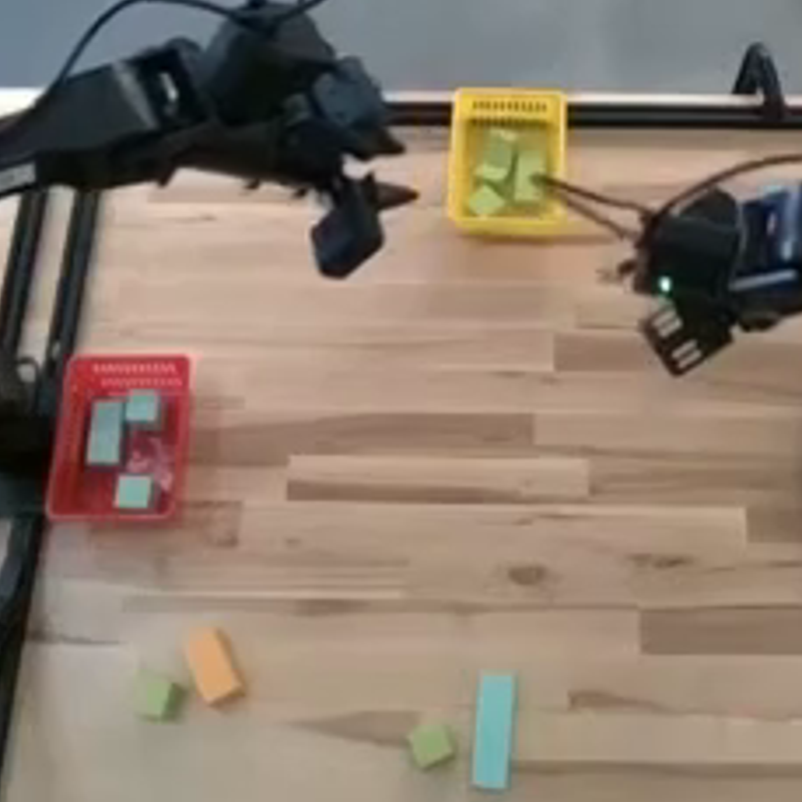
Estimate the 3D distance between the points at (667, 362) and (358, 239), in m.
0.273
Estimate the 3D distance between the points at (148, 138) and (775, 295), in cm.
42.6
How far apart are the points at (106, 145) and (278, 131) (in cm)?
13.4
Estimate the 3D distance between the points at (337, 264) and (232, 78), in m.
0.162
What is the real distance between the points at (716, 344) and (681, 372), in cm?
4.0
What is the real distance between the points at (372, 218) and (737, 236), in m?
0.263
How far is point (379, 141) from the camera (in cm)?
91.4
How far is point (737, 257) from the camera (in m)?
0.784
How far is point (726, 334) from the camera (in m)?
0.916
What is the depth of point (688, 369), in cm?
90.3
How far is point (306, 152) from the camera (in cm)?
81.0
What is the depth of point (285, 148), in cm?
80.0
